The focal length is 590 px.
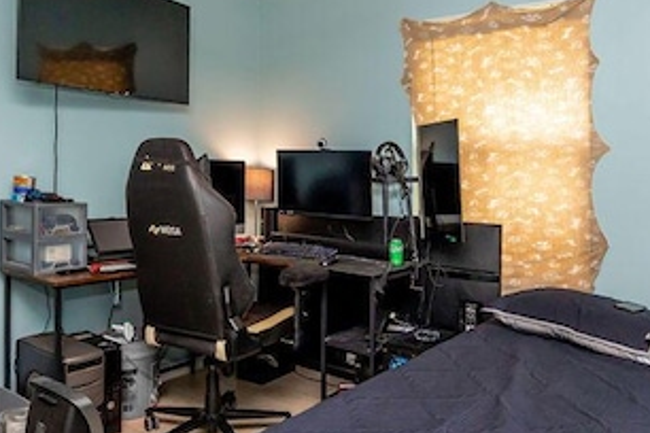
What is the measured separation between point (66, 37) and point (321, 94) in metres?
1.55

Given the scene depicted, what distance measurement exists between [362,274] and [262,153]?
1.71 m

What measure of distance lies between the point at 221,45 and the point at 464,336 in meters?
2.67

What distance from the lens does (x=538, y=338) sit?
2.32 m

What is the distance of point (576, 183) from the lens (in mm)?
2871

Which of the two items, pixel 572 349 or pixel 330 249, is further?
pixel 330 249

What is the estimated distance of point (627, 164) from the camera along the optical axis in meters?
2.74

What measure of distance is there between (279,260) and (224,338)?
0.83 meters

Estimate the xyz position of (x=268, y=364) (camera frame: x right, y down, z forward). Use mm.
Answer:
(-347, 930, 3613)

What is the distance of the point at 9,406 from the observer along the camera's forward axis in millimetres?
2600

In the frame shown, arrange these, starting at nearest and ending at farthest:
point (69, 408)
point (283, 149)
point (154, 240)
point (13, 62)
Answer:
point (69, 408) < point (154, 240) < point (13, 62) < point (283, 149)

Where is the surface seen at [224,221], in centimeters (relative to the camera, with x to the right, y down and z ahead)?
(-40, 3, 236)

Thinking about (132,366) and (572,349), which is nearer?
(572,349)

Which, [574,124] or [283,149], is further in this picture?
[283,149]

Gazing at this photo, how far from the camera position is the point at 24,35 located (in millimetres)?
2805

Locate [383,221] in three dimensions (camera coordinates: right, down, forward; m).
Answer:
(0.35, 0.04, 3.42)

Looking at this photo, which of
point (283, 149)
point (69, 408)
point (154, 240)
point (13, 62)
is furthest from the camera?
point (283, 149)

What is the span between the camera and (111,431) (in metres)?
2.80

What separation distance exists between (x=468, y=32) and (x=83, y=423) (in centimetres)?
264

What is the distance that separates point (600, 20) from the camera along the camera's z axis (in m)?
2.82

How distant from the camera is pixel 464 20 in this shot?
3.24m

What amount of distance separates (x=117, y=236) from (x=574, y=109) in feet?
7.97

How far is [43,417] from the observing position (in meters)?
2.17
